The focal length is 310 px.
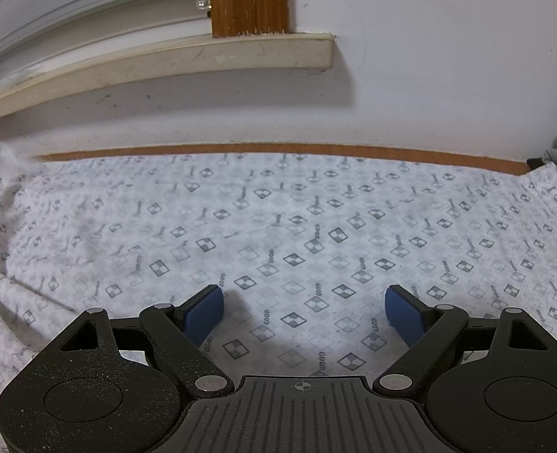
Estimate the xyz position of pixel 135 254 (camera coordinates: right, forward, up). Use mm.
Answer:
(-93, 189, -19)

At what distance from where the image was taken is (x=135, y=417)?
4.7 cm

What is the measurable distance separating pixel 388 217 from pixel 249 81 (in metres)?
0.19

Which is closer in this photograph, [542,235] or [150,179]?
[542,235]

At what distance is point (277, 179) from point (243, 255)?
0.289 ft

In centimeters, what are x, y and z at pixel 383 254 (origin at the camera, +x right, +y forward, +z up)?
(6.3, 18.3, -1.7)

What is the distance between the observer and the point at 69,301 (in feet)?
0.51

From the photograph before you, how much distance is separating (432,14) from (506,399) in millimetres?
301

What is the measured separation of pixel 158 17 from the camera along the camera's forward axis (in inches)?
12.74

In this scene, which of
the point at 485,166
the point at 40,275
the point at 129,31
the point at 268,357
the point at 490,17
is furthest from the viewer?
the point at 129,31

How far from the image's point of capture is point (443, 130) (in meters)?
0.29

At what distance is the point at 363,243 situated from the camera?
0.19 metres

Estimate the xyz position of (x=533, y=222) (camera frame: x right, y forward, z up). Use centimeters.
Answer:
(20.7, 19.5, 0.2)

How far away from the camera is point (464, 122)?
27.5 cm

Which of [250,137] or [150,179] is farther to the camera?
[250,137]

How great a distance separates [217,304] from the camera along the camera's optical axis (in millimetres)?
139

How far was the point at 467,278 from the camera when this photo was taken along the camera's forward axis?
0.16 meters

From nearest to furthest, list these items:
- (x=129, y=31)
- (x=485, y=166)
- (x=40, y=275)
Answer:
(x=40, y=275) → (x=485, y=166) → (x=129, y=31)

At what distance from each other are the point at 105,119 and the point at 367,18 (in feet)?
1.01

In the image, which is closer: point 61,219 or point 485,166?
point 61,219

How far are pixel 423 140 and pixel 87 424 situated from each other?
1.121 ft

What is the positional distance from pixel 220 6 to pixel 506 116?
1.026ft

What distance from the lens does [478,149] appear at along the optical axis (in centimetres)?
29.1
